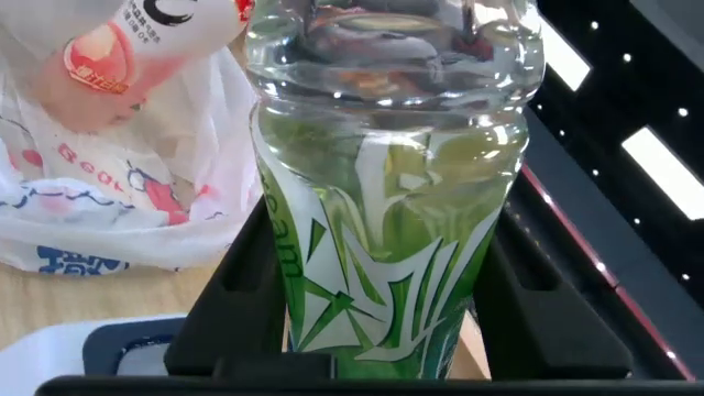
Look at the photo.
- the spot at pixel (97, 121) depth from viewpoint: 297 mm
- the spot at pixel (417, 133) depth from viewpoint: 70 mm
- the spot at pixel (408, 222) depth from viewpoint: 74 mm
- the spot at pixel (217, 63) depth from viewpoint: 368 mm
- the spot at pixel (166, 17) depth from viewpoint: 263 mm
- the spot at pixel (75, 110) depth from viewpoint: 285 mm
